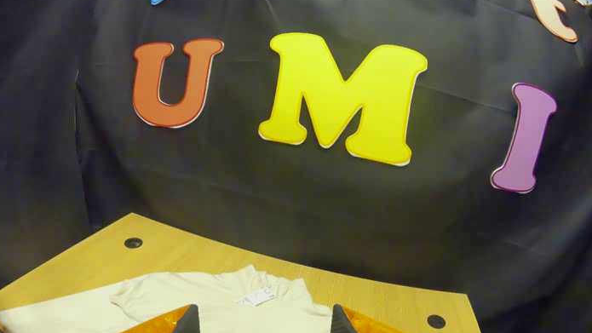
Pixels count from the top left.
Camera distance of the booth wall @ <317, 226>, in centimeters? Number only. 69.0
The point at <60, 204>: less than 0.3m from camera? No.
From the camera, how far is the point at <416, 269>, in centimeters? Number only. 65.1
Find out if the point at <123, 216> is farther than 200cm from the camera No.
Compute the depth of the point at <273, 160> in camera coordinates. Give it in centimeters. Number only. 68.3
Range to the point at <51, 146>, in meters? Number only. 0.629
